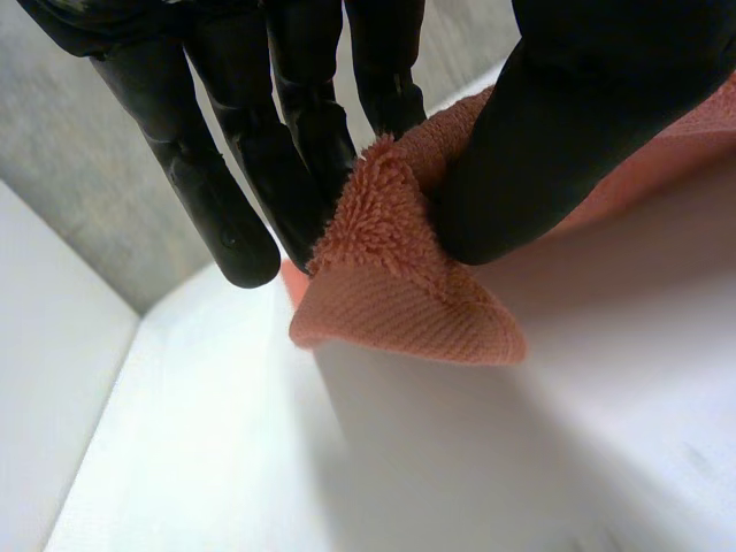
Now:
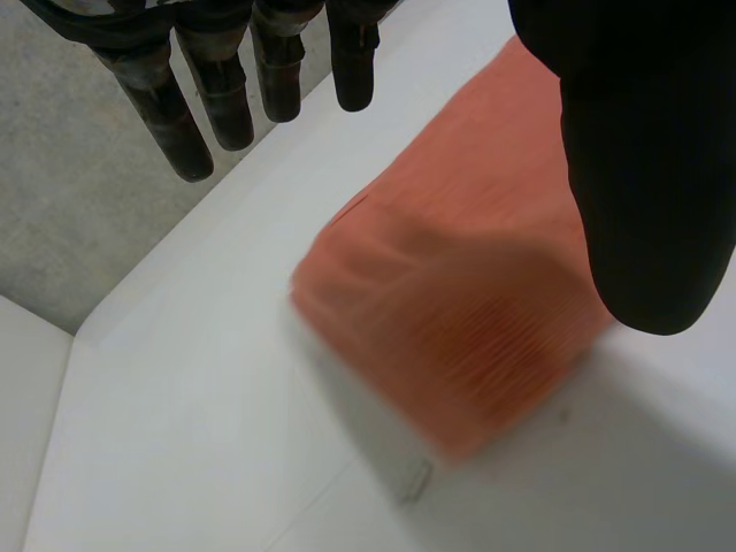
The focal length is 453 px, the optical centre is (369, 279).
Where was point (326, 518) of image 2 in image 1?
out of view
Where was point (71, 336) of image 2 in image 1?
[139, 317]
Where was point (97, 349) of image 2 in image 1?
[163, 333]
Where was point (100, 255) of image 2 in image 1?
[183, 244]
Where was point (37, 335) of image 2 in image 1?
[110, 309]
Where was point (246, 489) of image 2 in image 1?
[315, 519]
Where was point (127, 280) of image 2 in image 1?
[203, 272]
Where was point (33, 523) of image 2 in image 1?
[71, 497]
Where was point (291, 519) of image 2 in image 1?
out of view
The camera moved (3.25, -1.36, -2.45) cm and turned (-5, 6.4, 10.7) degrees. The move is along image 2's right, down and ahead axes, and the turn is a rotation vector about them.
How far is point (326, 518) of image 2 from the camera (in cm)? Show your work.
Same point in image 1: out of view, so can't triangulate
Estimated depth ≈ 17.4 cm
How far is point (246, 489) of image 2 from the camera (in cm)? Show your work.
Same point in image 1: (315, 519)
Lens distortion: small
Without the rotation = (315, 519) rotated by (5, -6.4, -10.7) degrees = (307, 484)
Shift in x = 307 - 246 = 61 px
Pixels from centre = 307 - 369 = -62 px
Depth = (focal length * move right - pixels from centre * move ahead) / shift = (453 * 3.25 - (-62) * (-2.45)) / 61 = (1472.25 - 151.9) / 61 = 1320.35 / 61 = 21.6 cm
